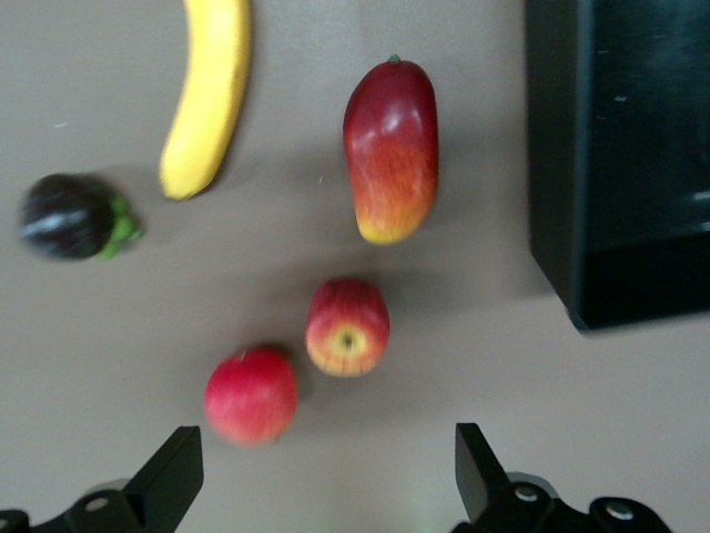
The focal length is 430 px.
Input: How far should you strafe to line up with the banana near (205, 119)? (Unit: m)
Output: Roughly 0.088 m to the left for the banana near (205, 119).
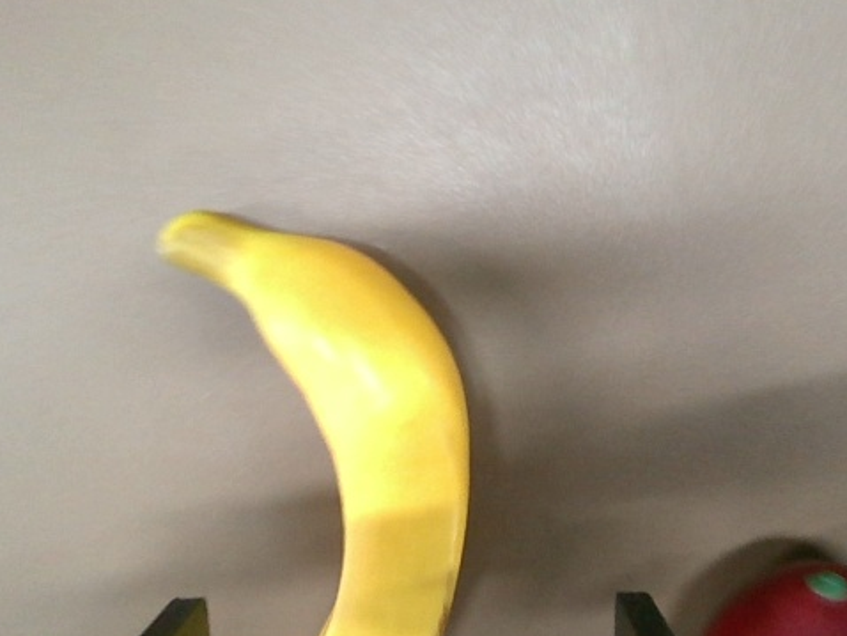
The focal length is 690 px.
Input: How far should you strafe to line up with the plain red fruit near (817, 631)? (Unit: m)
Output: Roughly 0.100 m to the right for the plain red fruit near (817, 631).
